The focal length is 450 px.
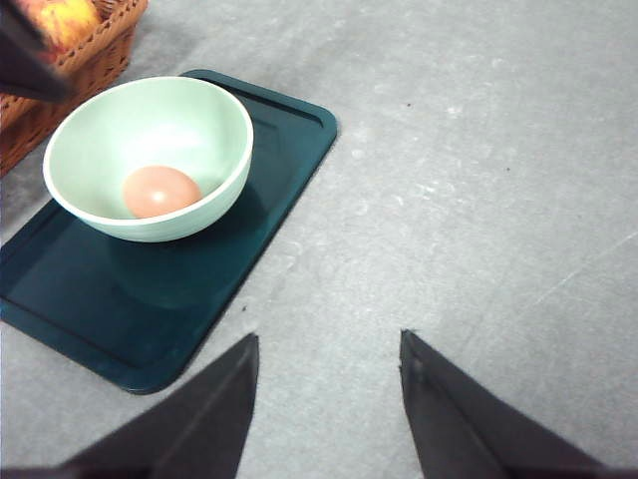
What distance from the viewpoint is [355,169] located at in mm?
370

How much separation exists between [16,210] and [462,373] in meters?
0.366

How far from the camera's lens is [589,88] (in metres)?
0.425

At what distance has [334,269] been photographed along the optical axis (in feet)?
1.045

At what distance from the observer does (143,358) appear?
27.9cm

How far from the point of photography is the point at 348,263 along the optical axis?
321mm

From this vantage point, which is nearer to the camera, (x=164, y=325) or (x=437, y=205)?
(x=164, y=325)

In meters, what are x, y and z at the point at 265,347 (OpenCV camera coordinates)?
(-0.040, 0.070, 0.288)

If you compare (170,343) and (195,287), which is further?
(195,287)

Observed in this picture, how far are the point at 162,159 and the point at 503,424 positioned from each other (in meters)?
0.331

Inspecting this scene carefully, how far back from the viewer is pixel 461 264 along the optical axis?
0.321m

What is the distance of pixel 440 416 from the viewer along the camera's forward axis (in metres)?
0.089

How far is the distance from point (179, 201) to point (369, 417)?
7.18 inches

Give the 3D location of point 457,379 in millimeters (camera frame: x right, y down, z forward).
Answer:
(27, 30, 96)

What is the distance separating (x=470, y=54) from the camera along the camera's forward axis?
45.2cm

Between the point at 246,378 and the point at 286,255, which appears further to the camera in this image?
the point at 286,255

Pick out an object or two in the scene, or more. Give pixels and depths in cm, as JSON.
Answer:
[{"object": "tan egg", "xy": [160, 191], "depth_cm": 30.3}, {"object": "tray", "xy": [101, 310], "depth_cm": 29.7}]
